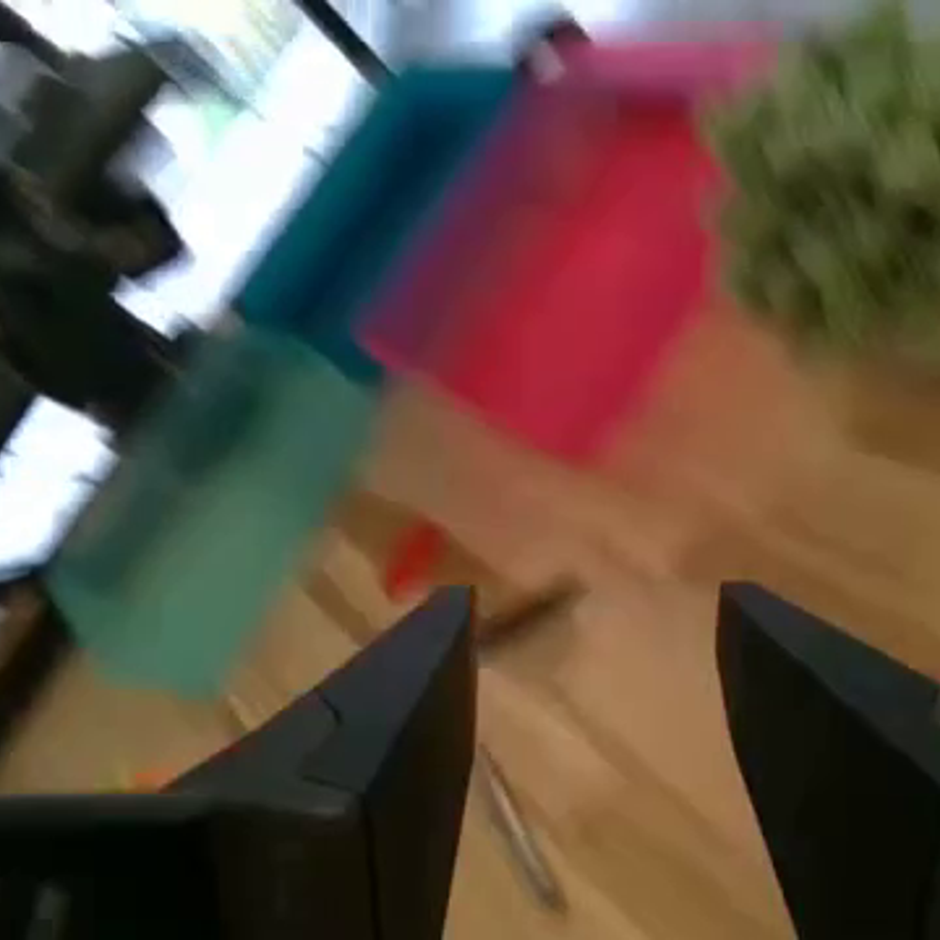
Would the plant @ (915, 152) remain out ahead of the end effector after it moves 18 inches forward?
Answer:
Nope.
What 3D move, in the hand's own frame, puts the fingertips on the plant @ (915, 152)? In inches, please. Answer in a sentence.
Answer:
Using the gripper's own axes, the move from the fingertips to the plant @ (915, 152) is 4.4 inches to the right, 2.2 inches up and 7.5 inches forward.
